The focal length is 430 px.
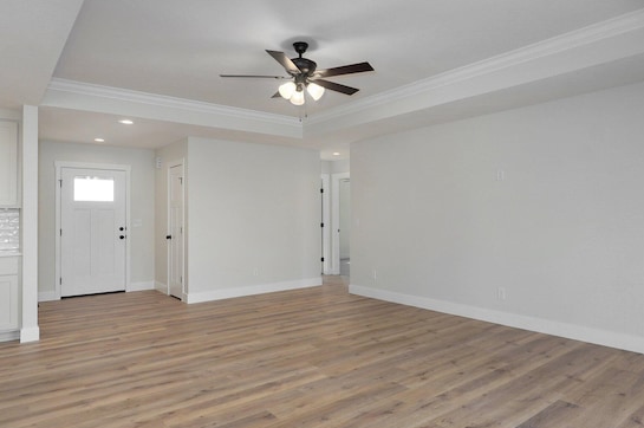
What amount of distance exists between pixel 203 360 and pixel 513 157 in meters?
3.89

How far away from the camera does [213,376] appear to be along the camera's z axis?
3.54 meters

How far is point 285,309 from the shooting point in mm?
5945

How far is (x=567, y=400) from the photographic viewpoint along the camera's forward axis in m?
2.96

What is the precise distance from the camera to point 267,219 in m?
7.30

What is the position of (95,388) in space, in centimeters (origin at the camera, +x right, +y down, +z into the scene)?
(-170, 130, 336)

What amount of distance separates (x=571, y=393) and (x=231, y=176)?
5.35 metres

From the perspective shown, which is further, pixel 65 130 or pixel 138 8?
pixel 65 130

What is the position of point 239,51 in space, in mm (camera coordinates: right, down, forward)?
(-733, -1449, 3879)

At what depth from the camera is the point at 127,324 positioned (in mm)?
5300

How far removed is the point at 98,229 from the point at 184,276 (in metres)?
1.92

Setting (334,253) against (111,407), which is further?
(334,253)

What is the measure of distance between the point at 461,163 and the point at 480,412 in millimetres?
3327

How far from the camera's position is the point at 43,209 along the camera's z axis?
22.7 ft

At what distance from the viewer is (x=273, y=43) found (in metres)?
3.70

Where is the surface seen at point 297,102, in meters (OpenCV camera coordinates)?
(-0.22, -1.01, 3.90)

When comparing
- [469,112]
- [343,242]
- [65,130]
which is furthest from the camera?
[343,242]

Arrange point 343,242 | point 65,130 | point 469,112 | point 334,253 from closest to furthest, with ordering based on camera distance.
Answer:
point 469,112
point 65,130
point 334,253
point 343,242

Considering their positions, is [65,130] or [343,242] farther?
[343,242]

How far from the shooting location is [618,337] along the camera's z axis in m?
4.03

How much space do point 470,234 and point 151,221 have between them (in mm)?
5474

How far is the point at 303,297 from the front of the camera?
675cm

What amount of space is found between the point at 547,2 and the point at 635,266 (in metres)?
2.57
